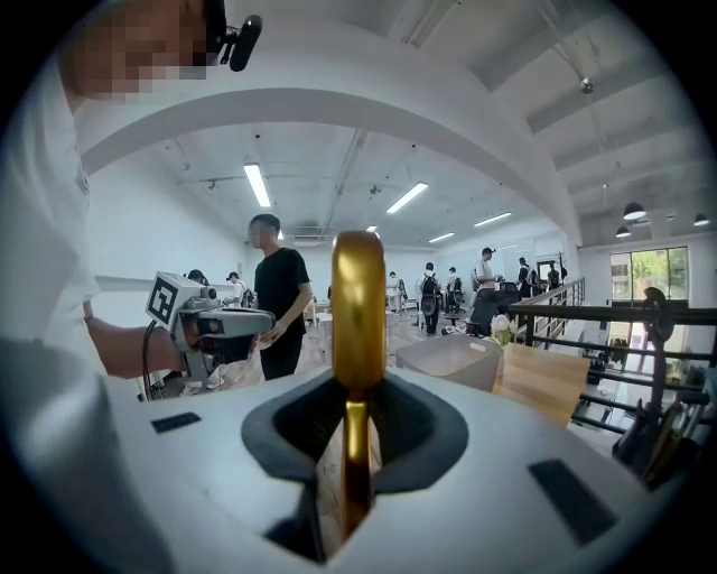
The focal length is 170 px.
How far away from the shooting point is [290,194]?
133.14 inches

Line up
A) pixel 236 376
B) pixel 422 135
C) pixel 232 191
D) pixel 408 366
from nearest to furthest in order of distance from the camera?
pixel 408 366 < pixel 422 135 < pixel 236 376 < pixel 232 191

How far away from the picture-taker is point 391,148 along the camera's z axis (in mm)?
2439

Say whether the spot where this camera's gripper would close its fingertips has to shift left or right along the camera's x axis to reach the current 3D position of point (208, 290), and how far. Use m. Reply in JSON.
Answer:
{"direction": "left", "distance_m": 0.244}

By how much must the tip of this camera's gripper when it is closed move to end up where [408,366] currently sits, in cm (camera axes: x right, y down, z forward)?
(16.9, 20.9, 39.4)

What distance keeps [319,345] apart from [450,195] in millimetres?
5095

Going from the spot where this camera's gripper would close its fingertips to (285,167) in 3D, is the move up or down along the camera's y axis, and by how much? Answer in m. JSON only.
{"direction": "up", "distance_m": 2.124}

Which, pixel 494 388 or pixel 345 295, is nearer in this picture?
pixel 345 295

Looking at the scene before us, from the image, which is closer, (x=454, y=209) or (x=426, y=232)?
(x=454, y=209)

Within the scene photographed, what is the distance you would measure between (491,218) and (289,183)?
5080mm

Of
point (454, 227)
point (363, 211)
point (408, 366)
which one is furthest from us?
point (454, 227)

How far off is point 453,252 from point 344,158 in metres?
5.355

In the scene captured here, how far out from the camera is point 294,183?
3006mm

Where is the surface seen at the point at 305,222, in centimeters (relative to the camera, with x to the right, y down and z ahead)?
(-163.9, -193.5, 494.2)

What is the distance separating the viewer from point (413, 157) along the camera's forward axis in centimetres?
266.4

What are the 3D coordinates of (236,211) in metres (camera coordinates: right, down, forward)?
(-2.984, -1.812, 3.445)

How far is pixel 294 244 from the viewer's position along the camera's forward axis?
5503 mm

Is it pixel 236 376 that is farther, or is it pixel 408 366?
pixel 236 376

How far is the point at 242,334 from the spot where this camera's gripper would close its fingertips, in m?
0.186

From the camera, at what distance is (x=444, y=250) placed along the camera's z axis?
20.678 feet

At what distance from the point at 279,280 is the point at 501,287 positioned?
2.997 metres

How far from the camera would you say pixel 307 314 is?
546.0 centimetres

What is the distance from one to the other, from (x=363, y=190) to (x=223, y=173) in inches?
115.39

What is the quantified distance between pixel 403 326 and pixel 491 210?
462.4cm

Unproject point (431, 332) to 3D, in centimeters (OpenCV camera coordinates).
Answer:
(167.6, 108.2, 357.7)

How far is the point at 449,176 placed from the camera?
3194mm

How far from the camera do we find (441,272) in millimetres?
6287
